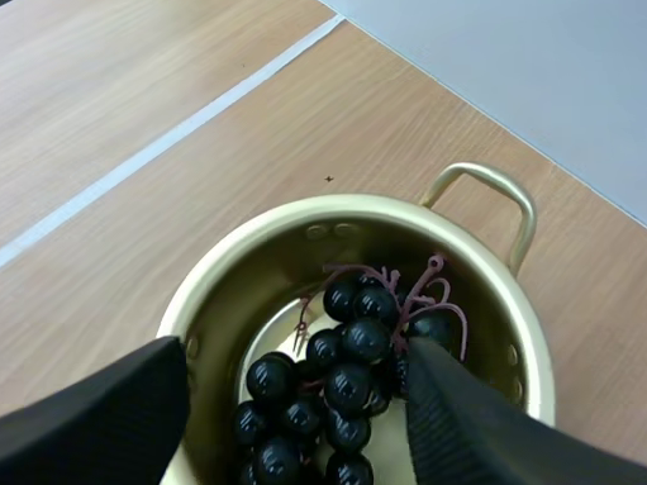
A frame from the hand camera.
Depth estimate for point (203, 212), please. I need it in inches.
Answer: 12.6 inches
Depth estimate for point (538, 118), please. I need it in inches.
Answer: 12.5 inches
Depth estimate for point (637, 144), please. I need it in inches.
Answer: 11.2 inches
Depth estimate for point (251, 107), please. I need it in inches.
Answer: 14.0 inches
